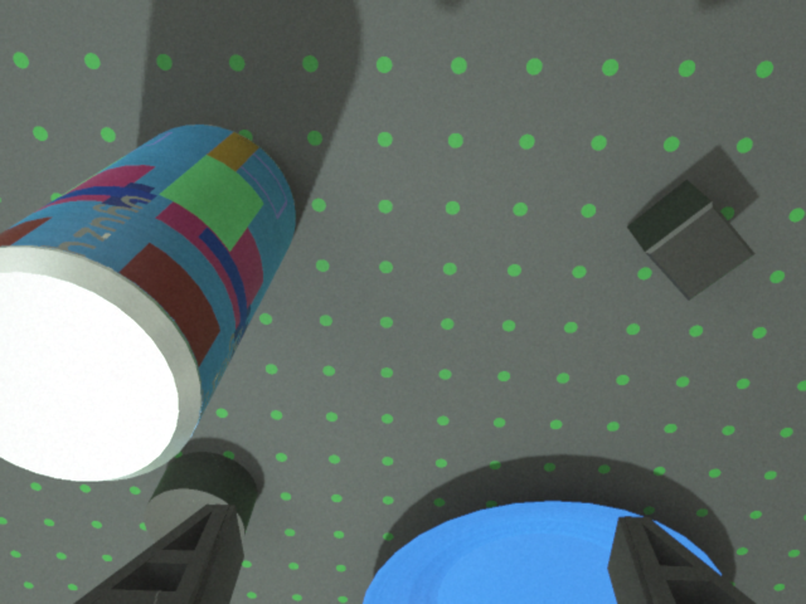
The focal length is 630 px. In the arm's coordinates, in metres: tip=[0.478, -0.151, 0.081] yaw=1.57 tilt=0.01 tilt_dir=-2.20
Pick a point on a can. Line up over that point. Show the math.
Can: pixel (135, 302)
Spot straight below the gripper: (431, 223)
Gap right in the picture: about -0.063 m
Gap up in the picture: about 0.028 m (as if seen from straight overhead; perspective puts the point's pixel below the landing spot)
Picture right, in the arm's axes = (cos(yaw), sin(yaw)) = (cos(1.57), sin(1.57)) = (0.001, 1.000)
Picture up, in the arm's axes = (-sin(yaw), cos(yaw)) = (-1.000, 0.001)
Move = gap right * picture right + gap up * picture up = -0.063 * (0.001, 1.000) + 0.028 * (-1.000, 0.001) = (-0.028, -0.063) m
Goal = tip + move = (0.478, -0.151) + (-0.028, -0.063) = (0.450, -0.214) m
Length of the move = sqrt((-0.028)^2 + (-0.063)^2) = 0.069 m
Lined up before moving (within 0.02 m)? 0.069 >= 0.02, so no
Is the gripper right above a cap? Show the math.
Cap: pixel (199, 488)
Spot straight below the gripper: (431, 223)
Gap right in the picture: about -0.105 m
Gap up in the picture: about -0.122 m
Picture right, in the arm's axes = (cos(yaw), sin(yaw)) = (cos(1.57), sin(1.57)) = (0.001, 1.000)
Picture up, in the arm's axes = (-sin(yaw), cos(yaw)) = (-1.000, 0.001)
Move = gap right * picture right + gap up * picture up = -0.105 * (0.001, 1.000) + (-0.122) * (-1.000, 0.001) = (0.122, -0.105) m
Goal = tip + move = (0.478, -0.151) + (0.122, -0.105) = (0.600, -0.256) m
Length of the move = sqrt(0.122^2 + (-0.105)^2) = 0.161 m
Lined up (within 0.02 m)? 0.161 >= 0.02, so no
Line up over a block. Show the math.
Block: pixel (689, 239)
Spot straight below the gripper: (431, 223)
Gap right in the picture: about 0.090 m
Gap up in the picture: about 0.006 m (as if seen from straight overhead; perspective puts the point's pixel below the landing spot)
Picture right, in the arm's axes = (cos(yaw), sin(yaw)) = (cos(1.57), sin(1.57)) = (0.001, 1.000)
Picture up, in the arm's axes = (-sin(yaw), cos(yaw)) = (-1.000, 0.001)
Move = gap right * picture right + gap up * picture up = 0.090 * (0.001, 1.000) + 0.006 * (-1.000, 0.001) = (-0.006, 0.090) m
Goal = tip + move = (0.478, -0.151) + (-0.006, 0.090) = (0.472, -0.061) m
Length of the move = sqrt((-0.006)^2 + 0.090^2) = 0.090 m
Lined up before moving (within 0.02 m)? 0.090 >= 0.02, so no
